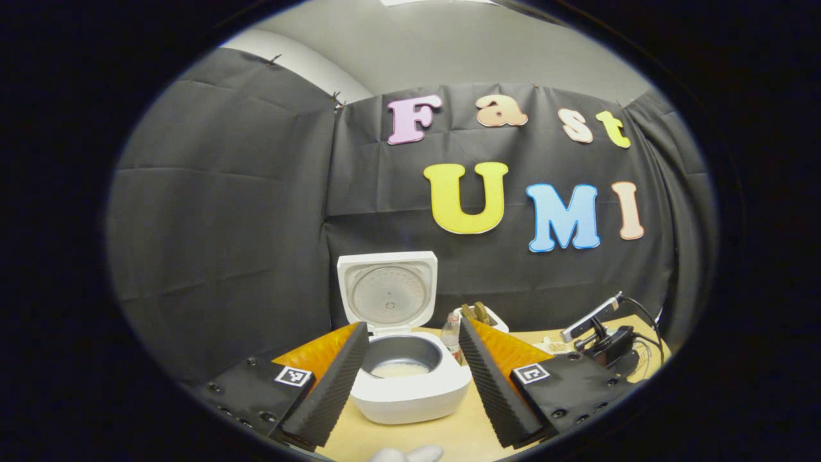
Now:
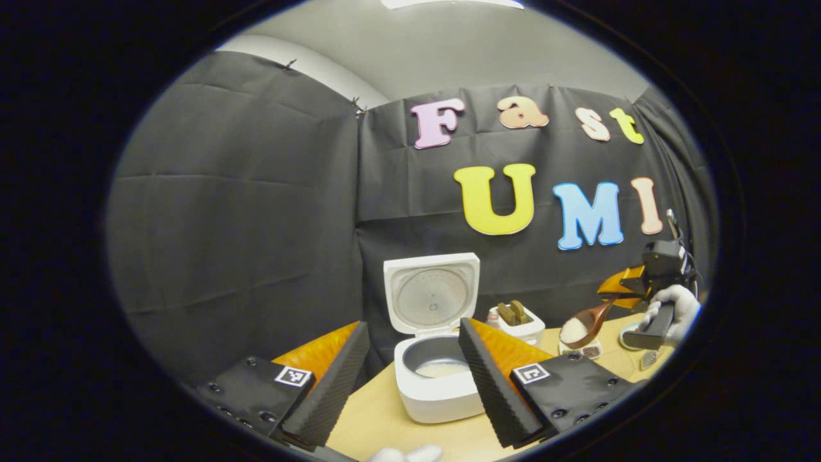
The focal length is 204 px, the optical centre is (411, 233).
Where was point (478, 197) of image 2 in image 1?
[446, 195]
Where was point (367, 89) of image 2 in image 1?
[351, 84]
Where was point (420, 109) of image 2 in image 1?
[397, 105]
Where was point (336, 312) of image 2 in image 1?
[302, 307]
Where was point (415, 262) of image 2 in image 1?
[371, 258]
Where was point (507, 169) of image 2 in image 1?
[478, 167]
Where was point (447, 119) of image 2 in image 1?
[422, 116]
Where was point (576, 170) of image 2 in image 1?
[552, 171]
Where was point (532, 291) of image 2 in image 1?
[499, 293]
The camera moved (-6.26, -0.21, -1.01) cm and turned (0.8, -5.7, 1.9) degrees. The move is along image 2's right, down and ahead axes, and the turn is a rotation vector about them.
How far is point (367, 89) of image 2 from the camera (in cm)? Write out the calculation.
Same point in image 1: (351, 84)
Lens distortion: too large to triangulate
Depth by eye ≈ 223.3 cm
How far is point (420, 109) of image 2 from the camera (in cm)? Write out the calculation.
Same point in image 1: (397, 105)
Lens distortion: too large to triangulate
Depth by eye ≈ 99.8 cm
